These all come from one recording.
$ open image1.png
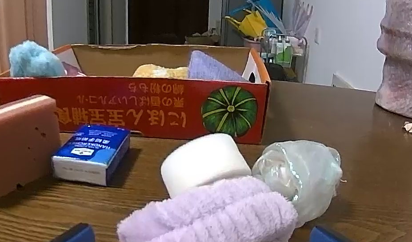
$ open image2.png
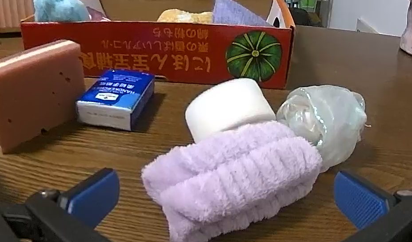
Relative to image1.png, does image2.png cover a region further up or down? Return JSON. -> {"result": "down"}
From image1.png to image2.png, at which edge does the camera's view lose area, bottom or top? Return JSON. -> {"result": "top"}
